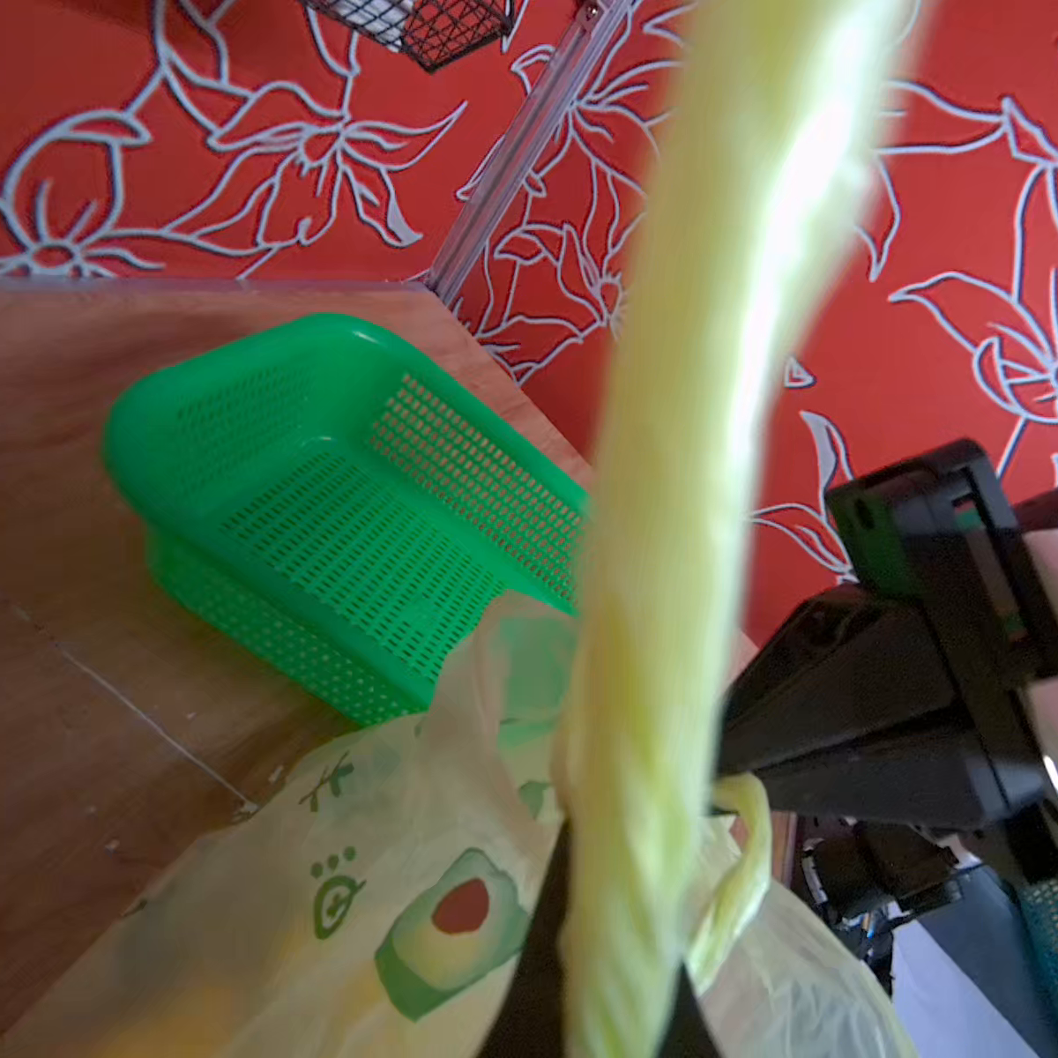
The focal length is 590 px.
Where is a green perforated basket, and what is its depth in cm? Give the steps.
Pixel: (343, 501)
Edge pixels: (232, 637), (449, 377)
Span in pixels = sqrt((449 - 232)^2 + (637 - 377)^2) = 339 px
Real span ≈ 24.4 cm
Distance = focal length * real span / span in pixels = 590 * 24.4 / 339 = 42.5 cm
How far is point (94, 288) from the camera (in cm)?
43.9
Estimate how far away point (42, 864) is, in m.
0.24
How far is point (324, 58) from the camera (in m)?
0.48
